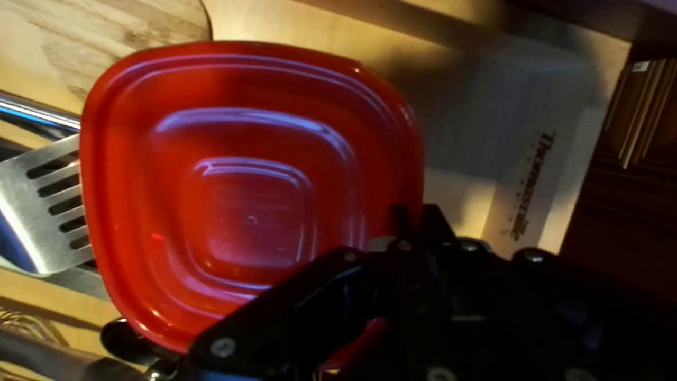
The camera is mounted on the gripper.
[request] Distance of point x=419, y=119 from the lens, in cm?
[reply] Maybe 29.2 cm.
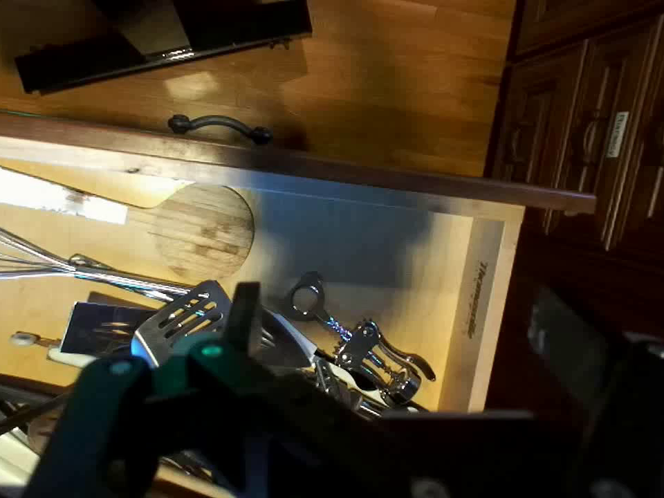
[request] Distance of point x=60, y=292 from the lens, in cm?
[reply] Maybe 48.2 cm.
